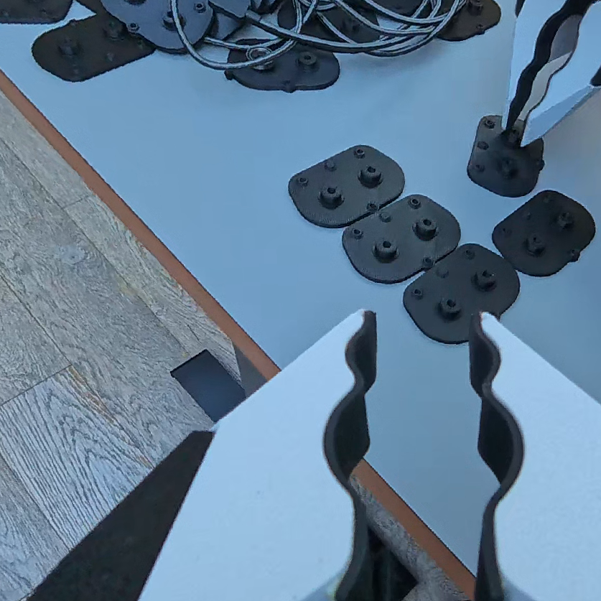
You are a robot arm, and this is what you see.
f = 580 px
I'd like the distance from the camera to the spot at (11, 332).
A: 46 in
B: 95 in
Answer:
A: 46 in
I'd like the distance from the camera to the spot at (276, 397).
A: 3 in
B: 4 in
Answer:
B: 4 in
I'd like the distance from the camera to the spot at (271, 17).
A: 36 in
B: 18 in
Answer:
B: 18 in
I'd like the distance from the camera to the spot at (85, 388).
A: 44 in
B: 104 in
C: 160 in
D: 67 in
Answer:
A: 44 in
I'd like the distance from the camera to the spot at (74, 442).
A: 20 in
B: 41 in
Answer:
B: 41 in
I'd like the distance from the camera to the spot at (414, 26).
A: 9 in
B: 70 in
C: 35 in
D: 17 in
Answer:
D: 17 in
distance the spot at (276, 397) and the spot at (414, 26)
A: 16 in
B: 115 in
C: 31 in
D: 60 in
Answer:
A: 16 in
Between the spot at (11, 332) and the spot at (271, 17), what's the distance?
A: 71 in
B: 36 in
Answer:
B: 36 in
